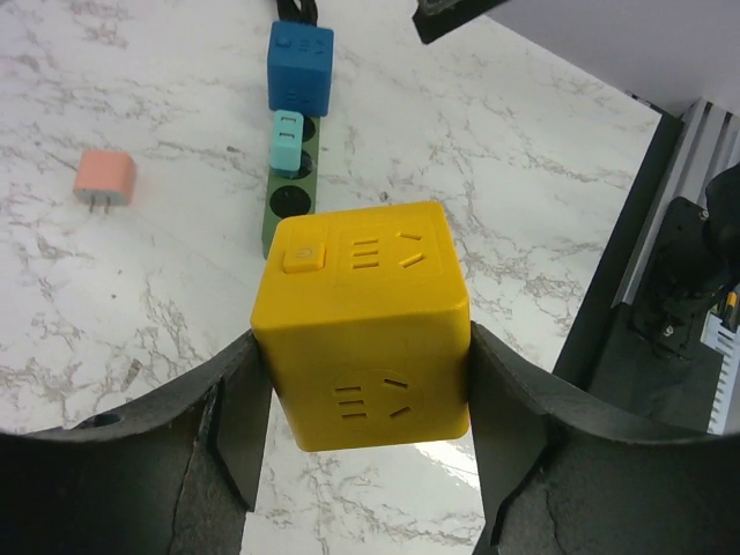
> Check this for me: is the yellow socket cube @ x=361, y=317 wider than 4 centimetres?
yep
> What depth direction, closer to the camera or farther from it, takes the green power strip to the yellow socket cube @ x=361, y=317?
closer
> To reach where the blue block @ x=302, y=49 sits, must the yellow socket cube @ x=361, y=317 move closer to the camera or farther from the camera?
farther
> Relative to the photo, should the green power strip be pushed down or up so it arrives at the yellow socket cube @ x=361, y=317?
down
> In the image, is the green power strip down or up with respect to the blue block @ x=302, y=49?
down
